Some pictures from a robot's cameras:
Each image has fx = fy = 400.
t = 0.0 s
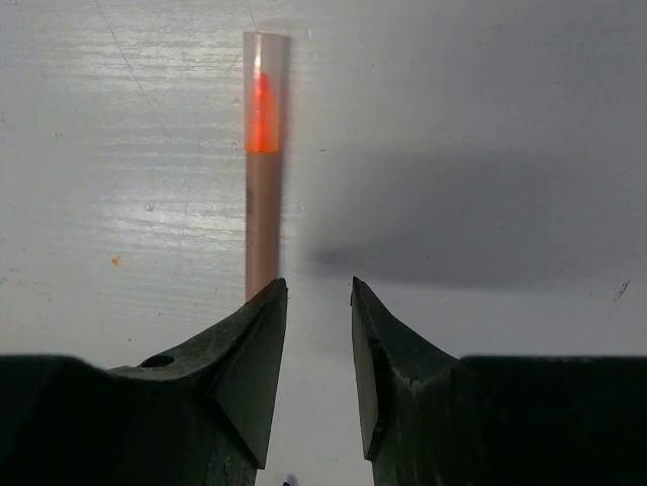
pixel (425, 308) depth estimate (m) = 0.172
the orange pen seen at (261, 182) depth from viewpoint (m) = 0.154
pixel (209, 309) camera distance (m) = 0.181
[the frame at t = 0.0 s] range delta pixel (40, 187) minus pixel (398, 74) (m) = 0.028
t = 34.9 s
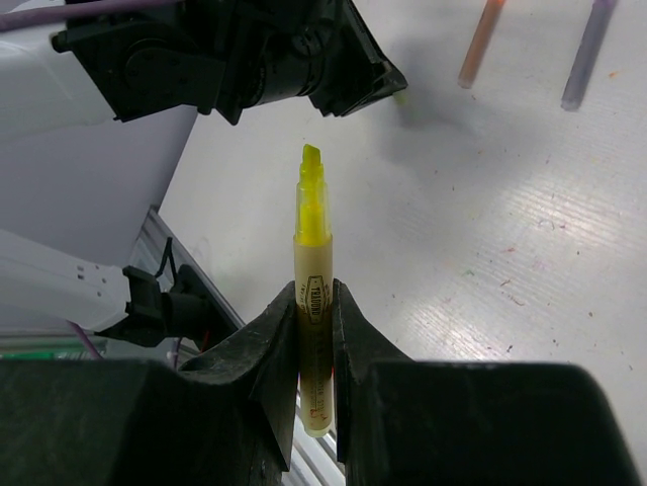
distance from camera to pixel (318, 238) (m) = 0.107
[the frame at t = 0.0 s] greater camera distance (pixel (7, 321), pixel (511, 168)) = pixel (7, 321)
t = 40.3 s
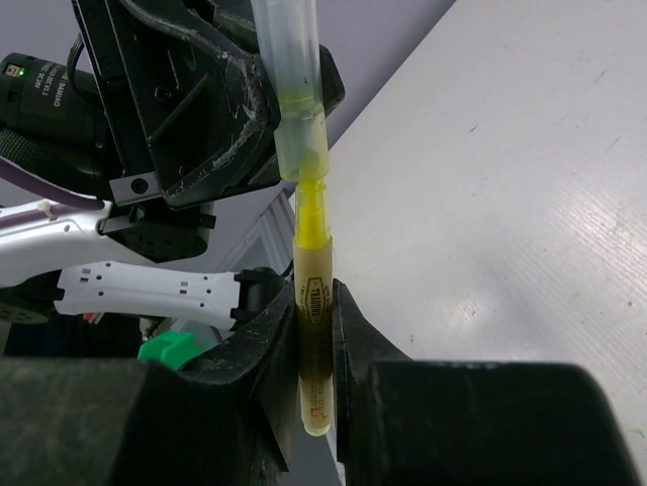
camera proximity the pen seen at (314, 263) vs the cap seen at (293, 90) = cap
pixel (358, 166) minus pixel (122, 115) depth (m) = 0.502
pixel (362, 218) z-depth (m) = 0.618
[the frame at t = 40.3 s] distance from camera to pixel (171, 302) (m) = 0.465
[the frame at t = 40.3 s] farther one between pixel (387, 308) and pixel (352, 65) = pixel (352, 65)
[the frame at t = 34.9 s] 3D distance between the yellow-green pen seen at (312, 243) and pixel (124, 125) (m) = 0.687
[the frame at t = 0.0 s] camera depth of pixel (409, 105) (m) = 0.139
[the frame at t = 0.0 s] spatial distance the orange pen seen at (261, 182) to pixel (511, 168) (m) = 0.094
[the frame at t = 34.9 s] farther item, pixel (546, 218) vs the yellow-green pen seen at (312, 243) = pixel (546, 218)
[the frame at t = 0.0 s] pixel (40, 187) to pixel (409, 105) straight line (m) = 0.152
